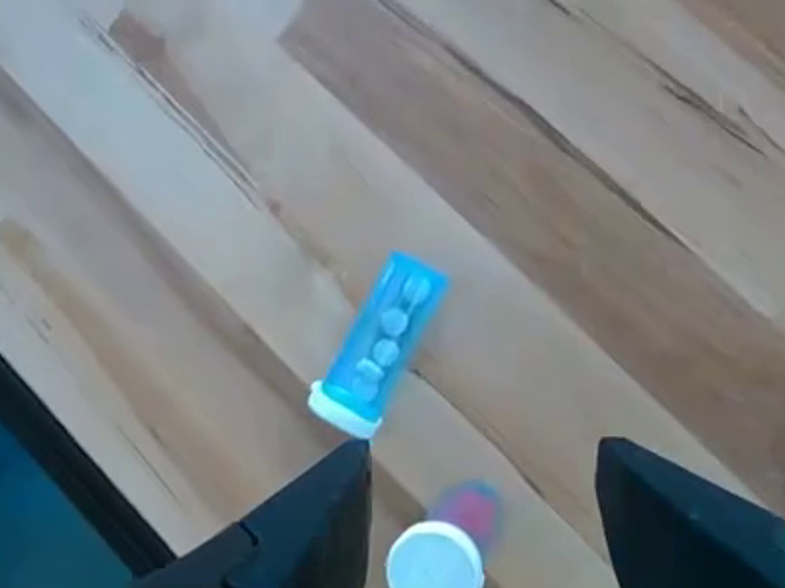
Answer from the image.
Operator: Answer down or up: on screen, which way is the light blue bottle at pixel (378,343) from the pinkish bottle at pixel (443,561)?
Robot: Up.
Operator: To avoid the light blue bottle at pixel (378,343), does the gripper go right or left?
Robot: Right.
